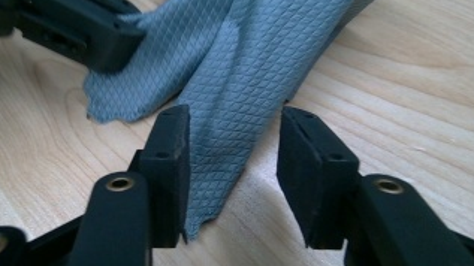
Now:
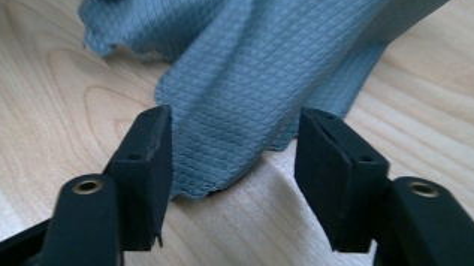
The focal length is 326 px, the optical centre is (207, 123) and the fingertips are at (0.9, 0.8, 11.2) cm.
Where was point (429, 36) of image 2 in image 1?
[378, 15]
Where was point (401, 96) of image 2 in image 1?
[349, 70]
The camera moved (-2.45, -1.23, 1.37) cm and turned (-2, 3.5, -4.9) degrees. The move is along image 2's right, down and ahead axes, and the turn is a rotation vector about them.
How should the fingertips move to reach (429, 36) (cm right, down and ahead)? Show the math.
Same point in image 1: (378, 15)
Lens distortion: small
Without the rotation = (378, 15) rotated by (2, -3.5, 4.9) degrees = (364, 20)
Parallax in x = 364 - 429 = -65 px
Pixels from centre = 364 - 207 = 157 px
Depth = (focal length * move right - pixels from centre * move ahead) / parallax = (326 * (-2.45) - 157 * 1.37) / (-65) = (-798.7 - 215.09) / (-65) = -1013.79 / (-65) = 15.6 cm
Right of the camera: about 10.8 cm
Down from the camera: about -4.2 cm
Offset = (right, down, depth) - fingertips = (10.8, -4.2, 15.6) - (0.9, 0.8, 11.2) = (9.9, -5.0, 4.4) cm
Is that point where the fingertips would close? no
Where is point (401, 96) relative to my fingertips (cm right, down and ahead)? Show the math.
Same point in image 1: (349, 70)
Lens distortion: small
Without the rotation = (349, 70) rotated by (2, -3.5, 4.9) degrees = (331, 71)
Parallax in x = 331 - 401 = -70 px
Pixels from centre = 331 - 207 = 124 px
Depth = (focal length * move right - pixels from centre * move ahead) / parallax = (326 * (-2.45) - 124 * 1.37) / (-70) = (-798.7 - 169.88) / (-70) = -968.58 / (-70) = 13.8 cm
Right of the camera = (x - centre x) * depth / focal length = (401 - 207) * 13.8 / 326 = 8.2 cm
Down from the camera = (y - centre y) * depth / focal length = (96 - 123) * 13.8 / 326 = -1.1 cm
Offset = (right, down, depth) - fingertips = (8.2, -1.1, 13.8) - (0.9, 0.8, 11.2) = (7.3, -1.9, 2.6) cm
Is that point where the fingertips would close? no
